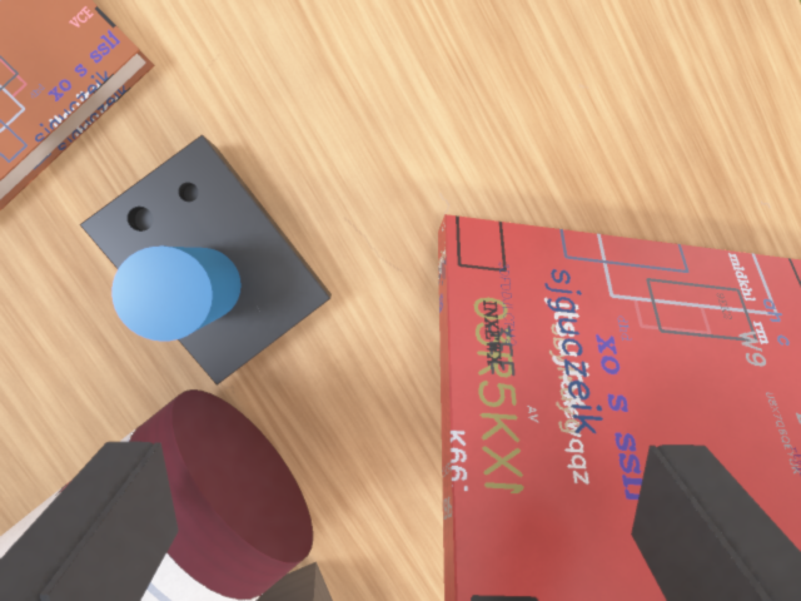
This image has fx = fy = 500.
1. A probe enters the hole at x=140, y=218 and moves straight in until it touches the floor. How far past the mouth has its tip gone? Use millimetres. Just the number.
6
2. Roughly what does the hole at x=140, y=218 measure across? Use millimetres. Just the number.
8
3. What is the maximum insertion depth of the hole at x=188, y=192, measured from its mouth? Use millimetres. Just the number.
6
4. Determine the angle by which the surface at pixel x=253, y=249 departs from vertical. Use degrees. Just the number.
90
